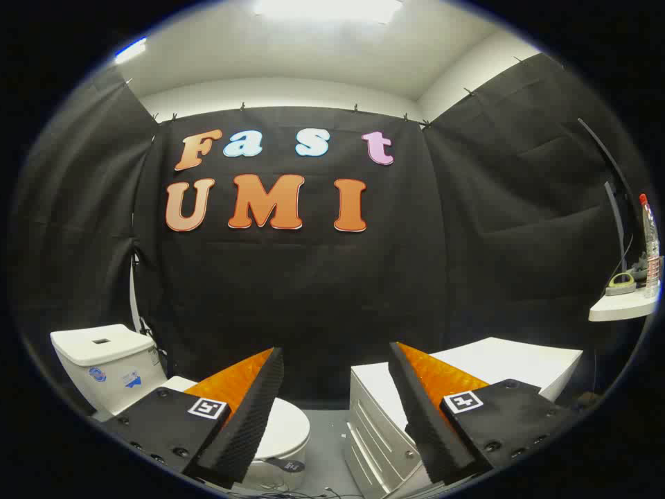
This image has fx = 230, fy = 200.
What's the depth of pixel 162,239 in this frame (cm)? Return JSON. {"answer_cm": 104}
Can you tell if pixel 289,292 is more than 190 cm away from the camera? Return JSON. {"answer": false}
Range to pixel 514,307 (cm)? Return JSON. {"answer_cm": 76}
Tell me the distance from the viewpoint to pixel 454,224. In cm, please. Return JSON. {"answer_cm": 117}
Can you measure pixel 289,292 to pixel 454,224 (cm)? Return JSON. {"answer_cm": 100}
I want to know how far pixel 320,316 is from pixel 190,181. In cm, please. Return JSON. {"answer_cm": 113}
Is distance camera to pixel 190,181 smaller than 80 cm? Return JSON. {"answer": false}
